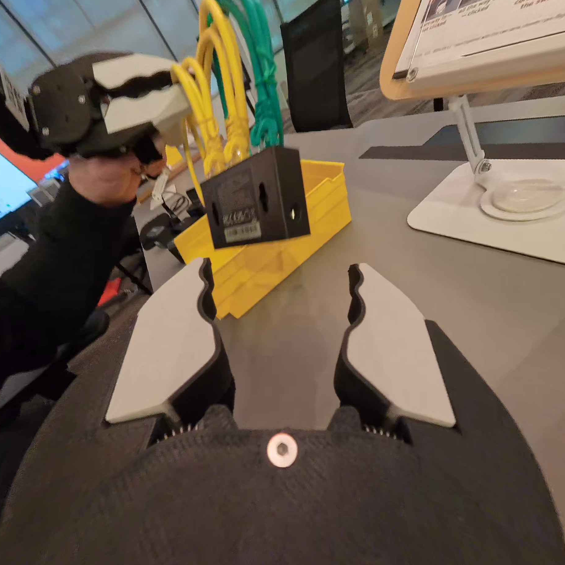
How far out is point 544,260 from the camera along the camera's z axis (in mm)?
253

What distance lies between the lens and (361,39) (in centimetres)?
443.9

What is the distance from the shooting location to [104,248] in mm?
343

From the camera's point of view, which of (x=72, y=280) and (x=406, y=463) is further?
(x=72, y=280)

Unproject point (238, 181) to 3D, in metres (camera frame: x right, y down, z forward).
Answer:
(-0.028, -0.065, 0.158)

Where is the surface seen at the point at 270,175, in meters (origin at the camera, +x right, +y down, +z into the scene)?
(-0.006, -0.061, 0.139)

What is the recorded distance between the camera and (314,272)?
39.9 centimetres

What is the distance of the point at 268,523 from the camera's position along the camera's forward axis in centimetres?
4.1

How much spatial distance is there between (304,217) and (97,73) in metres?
0.247

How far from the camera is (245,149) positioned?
16.5 centimetres

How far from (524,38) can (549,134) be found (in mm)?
259

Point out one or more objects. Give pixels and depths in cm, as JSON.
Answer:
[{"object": "instruction board", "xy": [465, 65], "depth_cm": 21.8}, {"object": "grey table", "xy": [439, 278], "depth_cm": 29.4}, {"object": "yellow bin", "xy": [322, 203], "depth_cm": 38.3}, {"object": "switch", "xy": [251, 193], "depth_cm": 15.3}]

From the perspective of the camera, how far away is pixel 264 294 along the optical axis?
0.412 m

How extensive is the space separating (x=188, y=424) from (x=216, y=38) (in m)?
0.224

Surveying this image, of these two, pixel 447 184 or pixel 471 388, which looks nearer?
pixel 471 388

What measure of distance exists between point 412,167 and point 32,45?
5.283 m

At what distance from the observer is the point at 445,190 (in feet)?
1.241

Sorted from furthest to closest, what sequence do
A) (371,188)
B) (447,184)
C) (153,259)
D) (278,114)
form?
1. (153,259)
2. (371,188)
3. (447,184)
4. (278,114)
